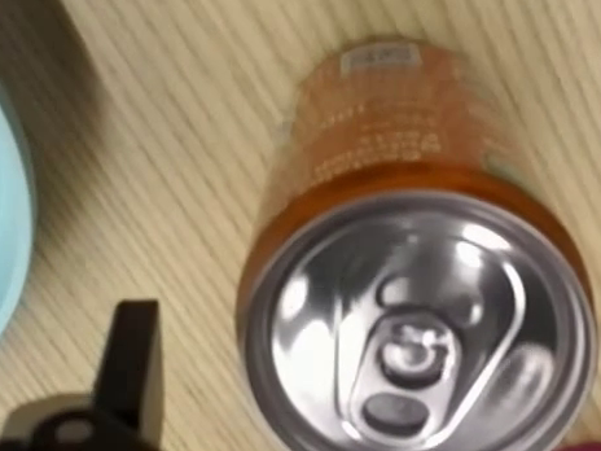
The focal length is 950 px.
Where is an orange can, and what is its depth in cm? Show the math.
Location: (417, 337)
Endpoints: (248, 372), (537, 197)
Size in the image = sqrt((537 - 248)**2 + (372 - 197)**2) = 338 px
True size ~ 5.5 cm
Depth = focal length * true size / size in the image = 950 * 5.5 / 338 = 15.5 cm
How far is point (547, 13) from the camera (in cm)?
22.2
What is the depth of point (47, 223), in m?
0.26
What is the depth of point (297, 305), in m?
0.16
